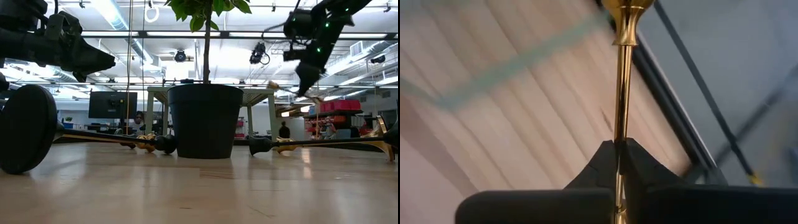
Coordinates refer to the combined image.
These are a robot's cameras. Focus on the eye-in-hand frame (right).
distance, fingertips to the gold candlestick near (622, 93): 31 millimeters
